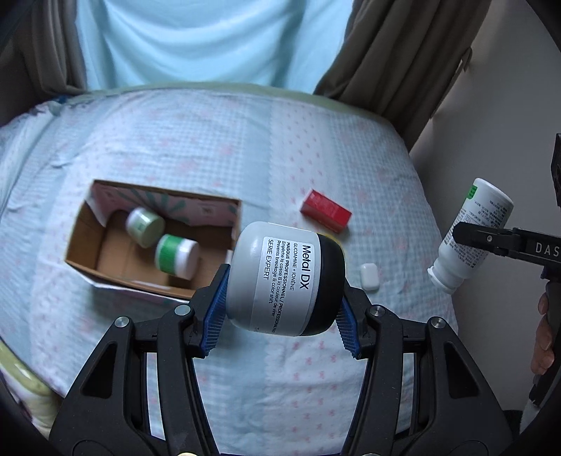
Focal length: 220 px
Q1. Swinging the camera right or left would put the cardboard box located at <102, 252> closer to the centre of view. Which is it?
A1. left

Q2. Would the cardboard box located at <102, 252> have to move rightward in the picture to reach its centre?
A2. yes

